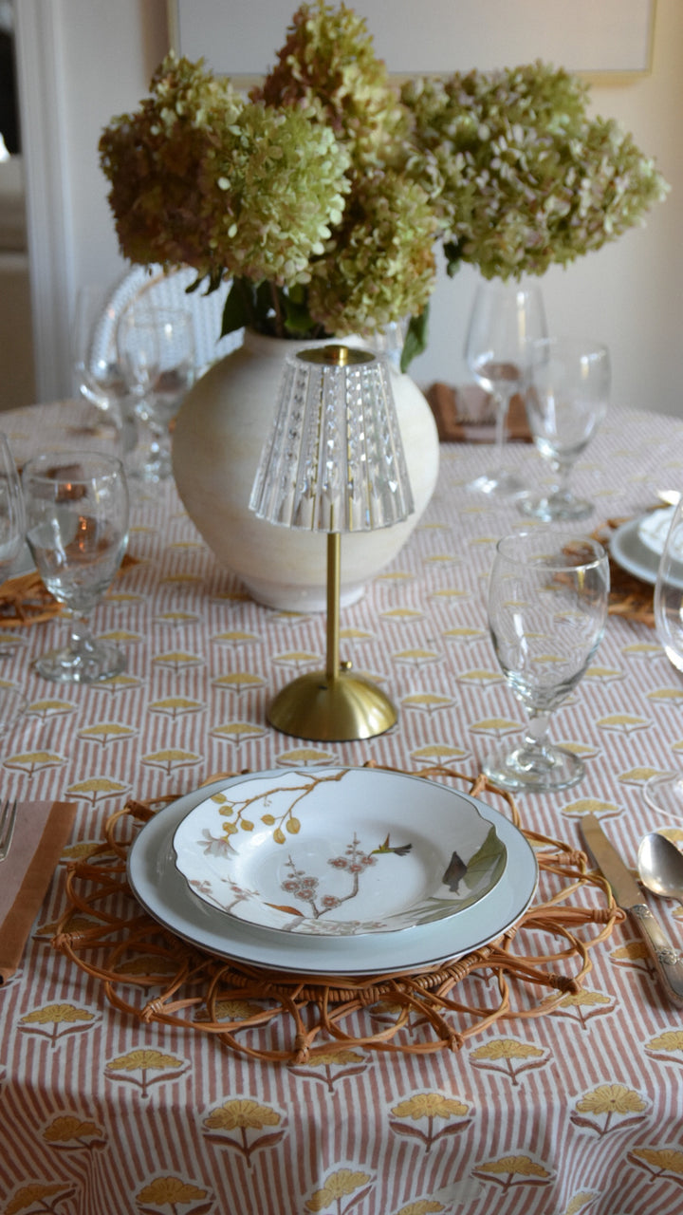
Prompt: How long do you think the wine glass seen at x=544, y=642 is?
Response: around 20 cm

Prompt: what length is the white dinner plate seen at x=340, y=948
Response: around 24 cm

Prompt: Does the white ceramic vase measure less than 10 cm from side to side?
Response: no

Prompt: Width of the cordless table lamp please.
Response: around 12 cm

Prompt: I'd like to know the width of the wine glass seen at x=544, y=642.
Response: around 8 cm

